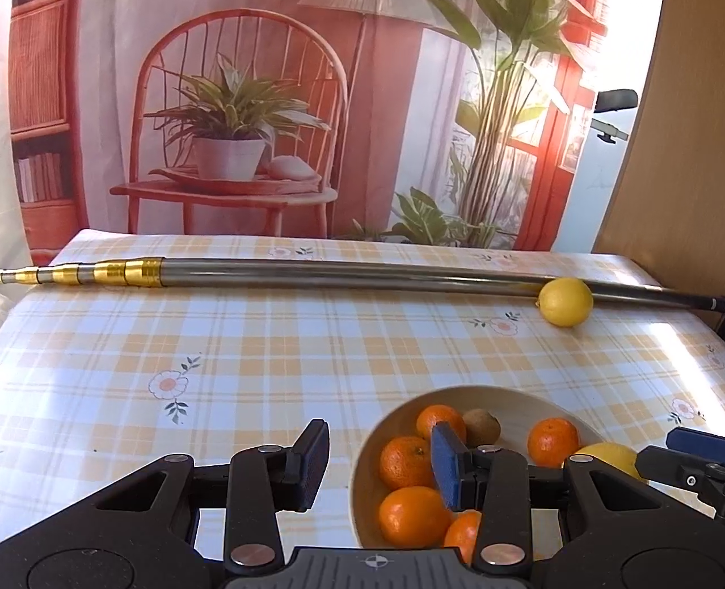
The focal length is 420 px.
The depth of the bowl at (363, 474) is 22.5 cm.
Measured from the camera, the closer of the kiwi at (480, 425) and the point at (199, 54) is the kiwi at (480, 425).
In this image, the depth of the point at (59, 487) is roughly 20.0 cm.
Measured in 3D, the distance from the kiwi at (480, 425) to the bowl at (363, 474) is 9.1 cm.
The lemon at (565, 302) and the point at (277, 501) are 39.8 cm apart.
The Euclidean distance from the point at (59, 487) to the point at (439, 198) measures 79.7 cm.
